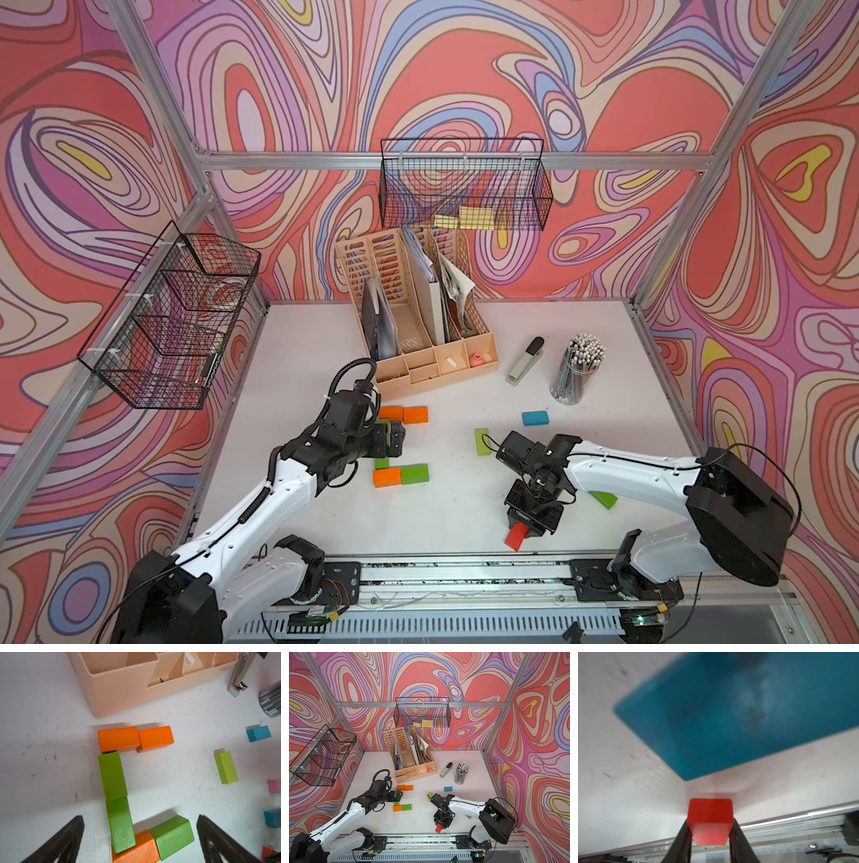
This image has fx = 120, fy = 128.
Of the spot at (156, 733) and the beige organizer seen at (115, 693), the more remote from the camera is the spot at (156, 733).
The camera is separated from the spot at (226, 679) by 0.302 m.
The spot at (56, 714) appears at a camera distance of 0.176 m.
